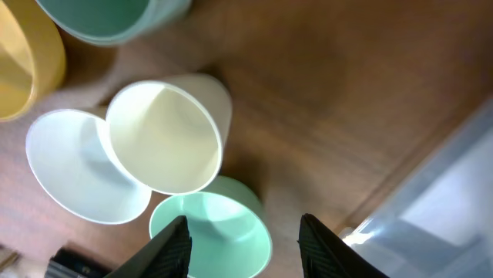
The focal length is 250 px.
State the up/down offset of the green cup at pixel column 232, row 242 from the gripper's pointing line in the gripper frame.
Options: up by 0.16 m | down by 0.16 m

down by 0.16 m

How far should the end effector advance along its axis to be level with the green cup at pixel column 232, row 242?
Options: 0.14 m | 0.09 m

0.14 m

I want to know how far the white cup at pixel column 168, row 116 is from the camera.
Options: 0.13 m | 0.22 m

0.22 m

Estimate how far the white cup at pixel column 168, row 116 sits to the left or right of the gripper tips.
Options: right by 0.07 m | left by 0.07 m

left by 0.07 m

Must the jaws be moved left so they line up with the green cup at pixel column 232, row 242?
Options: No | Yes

Yes

